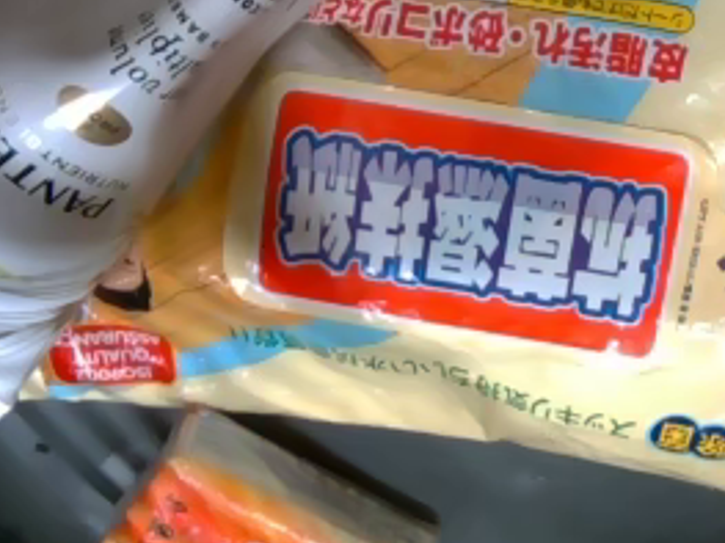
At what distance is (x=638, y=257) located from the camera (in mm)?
170

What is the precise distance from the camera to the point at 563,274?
0.175m

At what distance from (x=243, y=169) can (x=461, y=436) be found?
0.093m

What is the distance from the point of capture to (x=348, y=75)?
18.2cm

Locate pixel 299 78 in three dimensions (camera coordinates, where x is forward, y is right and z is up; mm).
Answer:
(186, -11, 38)

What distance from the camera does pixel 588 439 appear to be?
0.194 meters

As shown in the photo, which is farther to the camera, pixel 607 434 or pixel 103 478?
pixel 103 478

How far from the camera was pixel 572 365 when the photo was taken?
180 millimetres

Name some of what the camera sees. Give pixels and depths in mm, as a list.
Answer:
- white Pantene sachet [117,67]: 148 mm

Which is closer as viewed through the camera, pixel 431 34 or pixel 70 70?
pixel 70 70

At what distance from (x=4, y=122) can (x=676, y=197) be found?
116 millimetres

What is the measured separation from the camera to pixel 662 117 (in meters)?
0.164

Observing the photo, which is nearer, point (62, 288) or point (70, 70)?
point (70, 70)

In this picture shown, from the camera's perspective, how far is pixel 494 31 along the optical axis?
0.563 ft

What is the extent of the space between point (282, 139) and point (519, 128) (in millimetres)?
48

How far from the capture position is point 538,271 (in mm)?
176

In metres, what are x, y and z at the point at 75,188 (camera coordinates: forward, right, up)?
(0.162, -0.047, 0.014)

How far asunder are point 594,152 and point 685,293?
33mm
